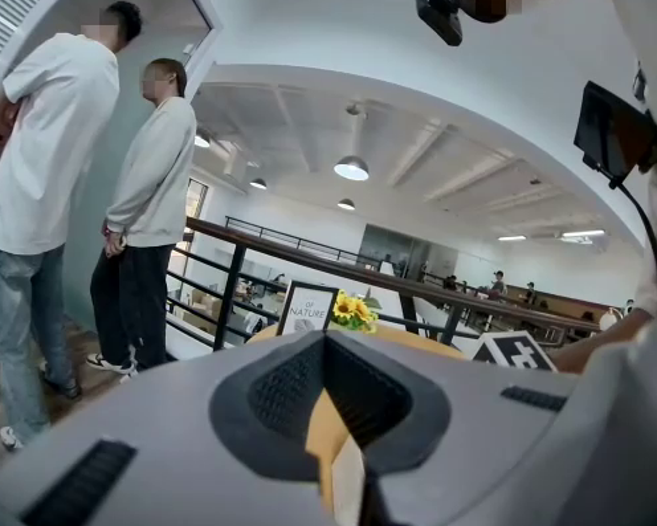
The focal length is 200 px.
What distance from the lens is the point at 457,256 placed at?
5.743 meters

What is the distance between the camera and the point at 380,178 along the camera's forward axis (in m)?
5.612

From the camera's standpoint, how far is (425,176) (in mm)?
4729

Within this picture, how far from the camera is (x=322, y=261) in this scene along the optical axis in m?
1.093

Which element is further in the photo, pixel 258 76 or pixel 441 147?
pixel 441 147

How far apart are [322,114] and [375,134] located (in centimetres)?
120.1

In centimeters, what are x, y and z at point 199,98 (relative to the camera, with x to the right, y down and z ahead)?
(-266.2, -329.3, 279.6)

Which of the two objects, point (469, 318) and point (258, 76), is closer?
point (258, 76)

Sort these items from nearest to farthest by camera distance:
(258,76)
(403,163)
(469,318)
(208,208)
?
(258,76) → (469,318) → (403,163) → (208,208)

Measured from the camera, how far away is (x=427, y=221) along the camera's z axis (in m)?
5.701

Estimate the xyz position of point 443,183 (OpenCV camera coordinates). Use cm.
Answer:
(313.7, -207.8, 473.1)

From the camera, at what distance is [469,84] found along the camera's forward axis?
85.7 cm

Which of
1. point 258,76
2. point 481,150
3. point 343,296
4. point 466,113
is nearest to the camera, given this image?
point 343,296

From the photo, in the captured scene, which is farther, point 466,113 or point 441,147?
point 441,147

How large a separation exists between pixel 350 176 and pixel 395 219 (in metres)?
3.452

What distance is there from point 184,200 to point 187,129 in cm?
33.6

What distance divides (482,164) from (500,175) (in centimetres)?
46.5

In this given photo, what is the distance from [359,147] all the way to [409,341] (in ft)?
15.290

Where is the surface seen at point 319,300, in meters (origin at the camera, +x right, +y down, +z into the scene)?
(-0.024, 0.105, 0.565)

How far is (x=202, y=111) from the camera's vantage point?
3225mm

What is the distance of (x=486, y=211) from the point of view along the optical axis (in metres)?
4.903

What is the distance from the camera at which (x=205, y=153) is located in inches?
156.58

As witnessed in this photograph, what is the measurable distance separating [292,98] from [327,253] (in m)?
4.209
